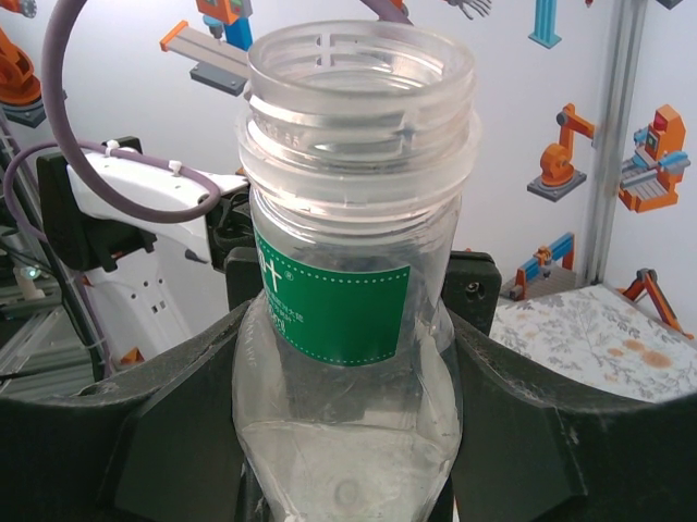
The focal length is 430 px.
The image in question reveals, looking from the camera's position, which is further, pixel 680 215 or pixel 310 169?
pixel 680 215

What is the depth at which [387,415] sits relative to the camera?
0.11 meters

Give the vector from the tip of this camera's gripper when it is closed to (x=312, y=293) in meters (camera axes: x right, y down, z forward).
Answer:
(-0.007, -0.012, -0.054)

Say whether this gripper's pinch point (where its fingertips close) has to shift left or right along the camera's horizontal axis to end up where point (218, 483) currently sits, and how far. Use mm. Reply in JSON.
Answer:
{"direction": "left", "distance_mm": 30}

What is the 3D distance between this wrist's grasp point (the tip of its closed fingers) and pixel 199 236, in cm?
20.9

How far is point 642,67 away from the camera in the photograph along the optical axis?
2.389ft

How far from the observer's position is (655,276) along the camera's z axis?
79.0 cm

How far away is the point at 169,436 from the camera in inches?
2.93

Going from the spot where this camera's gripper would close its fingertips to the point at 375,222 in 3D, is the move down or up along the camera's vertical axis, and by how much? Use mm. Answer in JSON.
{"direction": "up", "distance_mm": 26}

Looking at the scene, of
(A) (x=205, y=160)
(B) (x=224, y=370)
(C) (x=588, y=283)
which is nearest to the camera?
(B) (x=224, y=370)

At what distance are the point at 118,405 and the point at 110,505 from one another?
0.02 m

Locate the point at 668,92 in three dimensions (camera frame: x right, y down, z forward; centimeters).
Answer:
(51.7, -27.1, 69.1)

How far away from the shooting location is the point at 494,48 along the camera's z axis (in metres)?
0.71

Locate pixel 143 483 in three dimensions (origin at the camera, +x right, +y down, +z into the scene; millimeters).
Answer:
(-33, 35, 67)

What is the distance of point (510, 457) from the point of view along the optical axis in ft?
0.25

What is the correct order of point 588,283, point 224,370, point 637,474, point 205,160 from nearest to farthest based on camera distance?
1. point 637,474
2. point 224,370
3. point 205,160
4. point 588,283

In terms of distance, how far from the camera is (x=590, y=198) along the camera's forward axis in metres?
0.87

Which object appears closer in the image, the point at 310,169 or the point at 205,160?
the point at 310,169

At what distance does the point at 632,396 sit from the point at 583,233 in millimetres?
397

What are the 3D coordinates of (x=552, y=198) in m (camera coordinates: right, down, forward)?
(0.407, -0.123, 0.858)

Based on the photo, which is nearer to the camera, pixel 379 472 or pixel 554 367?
pixel 379 472

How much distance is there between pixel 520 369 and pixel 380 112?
59mm

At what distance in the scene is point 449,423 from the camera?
0.355ft

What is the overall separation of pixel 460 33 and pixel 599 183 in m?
0.41

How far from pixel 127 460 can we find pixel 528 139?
856 millimetres

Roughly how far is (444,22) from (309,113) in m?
0.72

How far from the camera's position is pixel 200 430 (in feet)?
0.29
